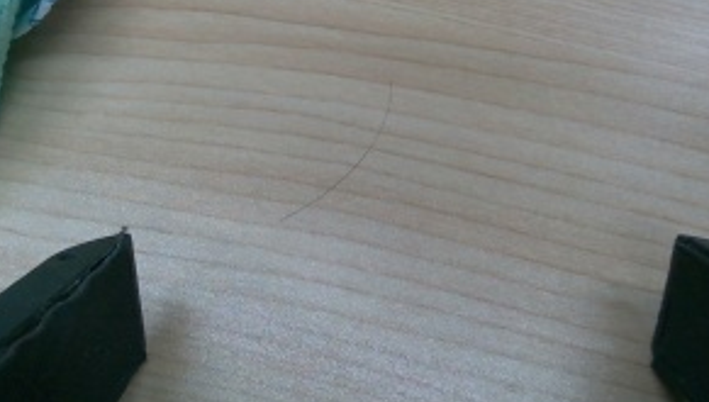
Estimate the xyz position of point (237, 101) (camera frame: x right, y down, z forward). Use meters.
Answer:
(-0.027, -0.023, 0.121)

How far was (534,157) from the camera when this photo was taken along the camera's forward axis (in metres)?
0.114

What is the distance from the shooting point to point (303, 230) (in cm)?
10.6

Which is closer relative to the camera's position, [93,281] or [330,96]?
[93,281]

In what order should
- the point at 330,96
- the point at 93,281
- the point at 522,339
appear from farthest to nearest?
1. the point at 330,96
2. the point at 522,339
3. the point at 93,281

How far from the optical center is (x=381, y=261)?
4.04 inches

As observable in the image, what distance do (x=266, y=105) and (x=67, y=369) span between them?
7.3 cm

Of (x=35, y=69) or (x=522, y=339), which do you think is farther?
(x=35, y=69)

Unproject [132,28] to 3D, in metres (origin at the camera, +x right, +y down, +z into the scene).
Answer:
(-0.055, -0.043, 0.132)

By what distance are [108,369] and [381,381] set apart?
4.4 centimetres

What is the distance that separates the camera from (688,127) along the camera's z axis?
118 mm

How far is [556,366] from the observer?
0.093 meters

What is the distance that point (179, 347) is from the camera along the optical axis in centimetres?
9.4

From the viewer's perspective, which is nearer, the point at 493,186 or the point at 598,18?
the point at 493,186

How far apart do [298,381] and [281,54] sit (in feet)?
0.251

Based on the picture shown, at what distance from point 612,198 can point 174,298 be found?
0.090 m

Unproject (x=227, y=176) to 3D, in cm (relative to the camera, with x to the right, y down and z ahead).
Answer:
(-2.7, -0.5, 11.2)

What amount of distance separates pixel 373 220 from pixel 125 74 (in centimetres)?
7.0

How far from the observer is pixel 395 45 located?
130mm

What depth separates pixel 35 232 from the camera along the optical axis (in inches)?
4.14

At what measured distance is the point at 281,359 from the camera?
0.093 meters

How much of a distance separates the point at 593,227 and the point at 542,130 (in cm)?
2.5

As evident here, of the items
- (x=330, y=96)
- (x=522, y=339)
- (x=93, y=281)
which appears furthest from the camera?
(x=330, y=96)
